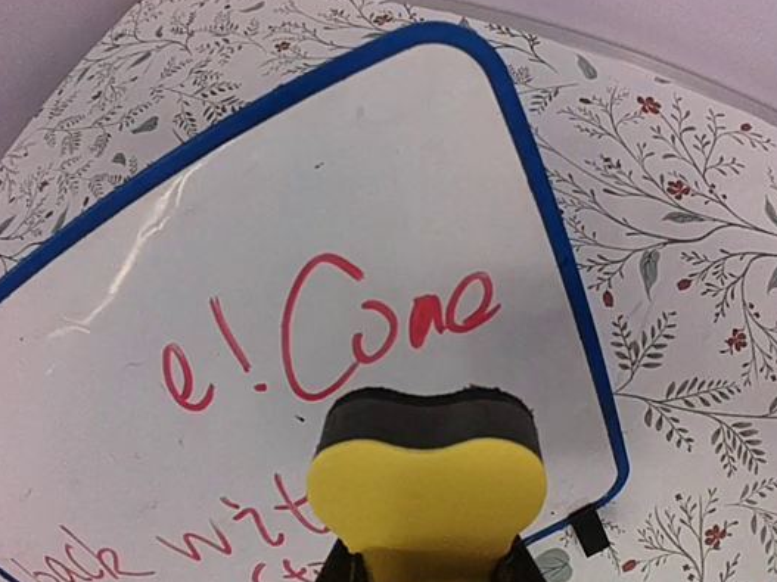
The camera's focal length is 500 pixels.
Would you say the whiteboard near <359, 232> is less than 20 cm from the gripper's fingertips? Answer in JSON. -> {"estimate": true}
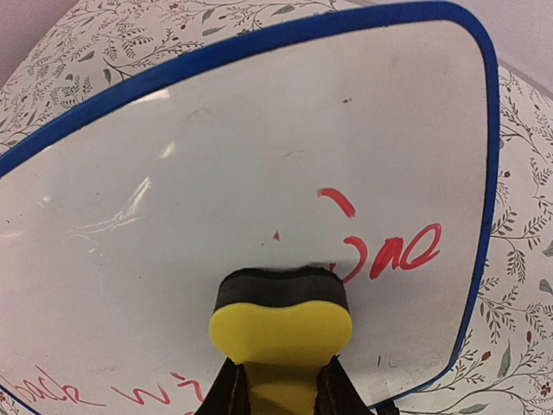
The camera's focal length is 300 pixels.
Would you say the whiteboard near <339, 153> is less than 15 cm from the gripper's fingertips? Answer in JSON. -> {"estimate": true}
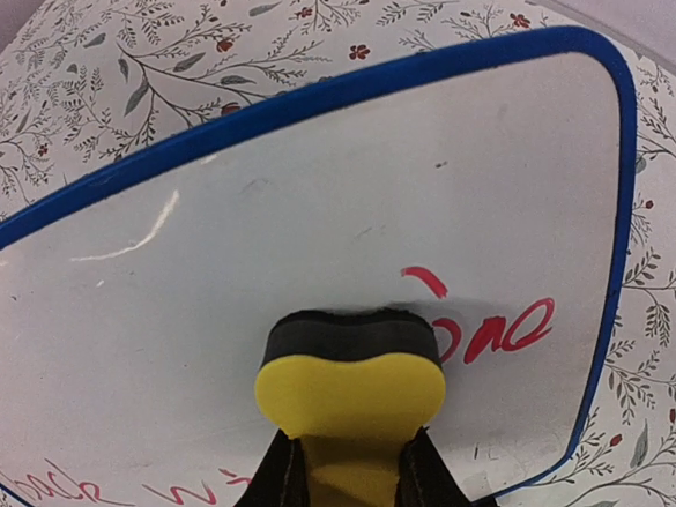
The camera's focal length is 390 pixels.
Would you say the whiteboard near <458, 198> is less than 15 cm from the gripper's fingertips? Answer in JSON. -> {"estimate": true}
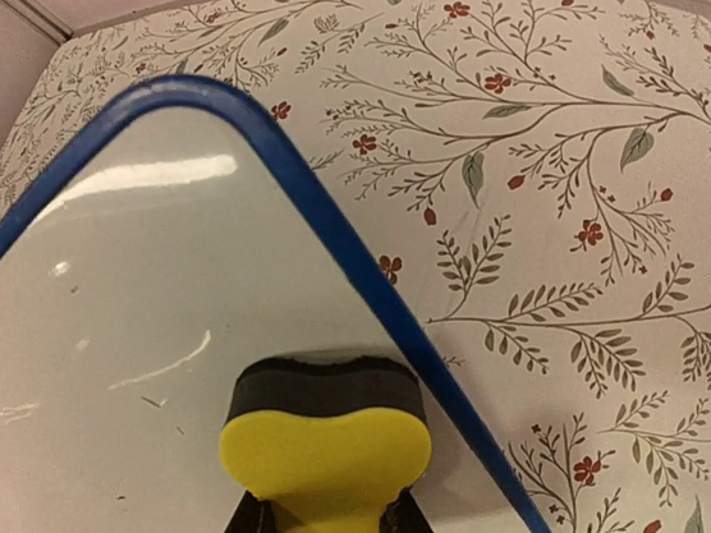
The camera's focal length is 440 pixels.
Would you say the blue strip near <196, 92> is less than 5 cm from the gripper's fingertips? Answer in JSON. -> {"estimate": false}
